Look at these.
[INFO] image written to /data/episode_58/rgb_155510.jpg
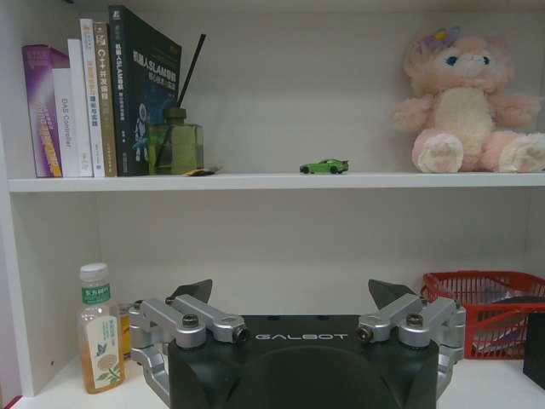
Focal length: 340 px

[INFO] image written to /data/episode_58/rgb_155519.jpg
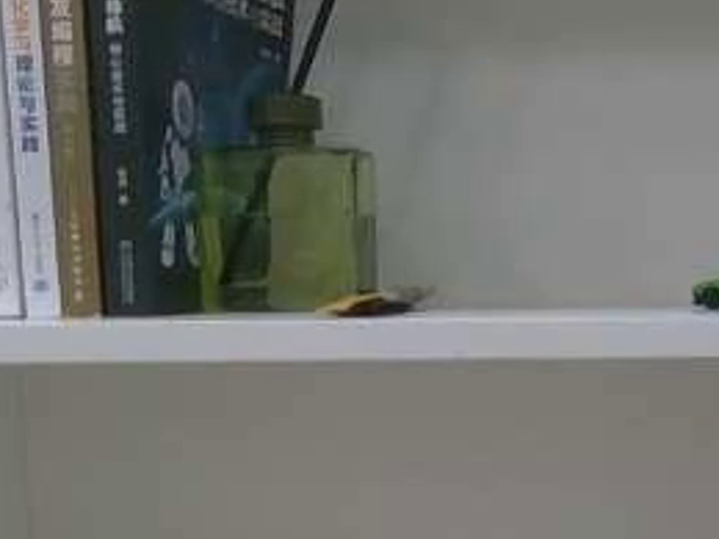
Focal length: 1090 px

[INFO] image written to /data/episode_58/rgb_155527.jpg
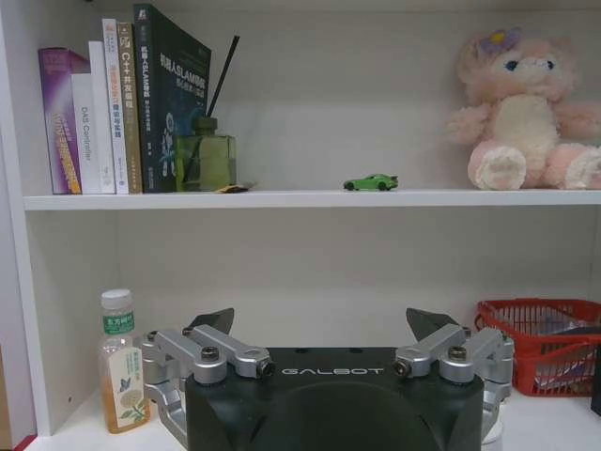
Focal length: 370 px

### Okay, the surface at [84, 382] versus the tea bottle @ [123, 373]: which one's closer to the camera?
The tea bottle @ [123, 373].

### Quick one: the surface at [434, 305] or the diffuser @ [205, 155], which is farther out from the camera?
The surface at [434, 305].

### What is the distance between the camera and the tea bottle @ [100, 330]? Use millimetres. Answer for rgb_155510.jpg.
523 mm.

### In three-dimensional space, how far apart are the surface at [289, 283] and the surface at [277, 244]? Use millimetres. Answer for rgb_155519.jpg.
22 mm.

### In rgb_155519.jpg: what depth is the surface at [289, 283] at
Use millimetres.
613 mm.

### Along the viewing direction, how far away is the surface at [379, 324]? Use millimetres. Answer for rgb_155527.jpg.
759 mm.

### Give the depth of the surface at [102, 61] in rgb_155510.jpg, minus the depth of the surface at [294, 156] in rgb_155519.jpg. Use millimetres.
-104 mm.

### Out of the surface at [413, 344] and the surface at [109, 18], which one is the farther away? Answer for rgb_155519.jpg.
The surface at [109, 18].

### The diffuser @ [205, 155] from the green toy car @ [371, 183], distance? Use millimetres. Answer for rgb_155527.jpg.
263 mm.

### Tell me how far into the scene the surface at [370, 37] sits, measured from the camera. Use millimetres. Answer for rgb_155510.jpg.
684 mm.

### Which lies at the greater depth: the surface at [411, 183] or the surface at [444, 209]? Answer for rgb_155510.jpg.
The surface at [444, 209].

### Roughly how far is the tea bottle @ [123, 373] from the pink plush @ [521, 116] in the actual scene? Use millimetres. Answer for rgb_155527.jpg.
718 mm.

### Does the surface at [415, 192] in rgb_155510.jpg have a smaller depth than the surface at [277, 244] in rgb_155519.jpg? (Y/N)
N.

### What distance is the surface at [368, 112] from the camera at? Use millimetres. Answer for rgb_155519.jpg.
734 mm.

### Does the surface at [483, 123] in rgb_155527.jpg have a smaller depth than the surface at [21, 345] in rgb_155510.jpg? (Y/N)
N.

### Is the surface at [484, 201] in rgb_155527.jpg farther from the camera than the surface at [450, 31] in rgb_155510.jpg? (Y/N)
N.

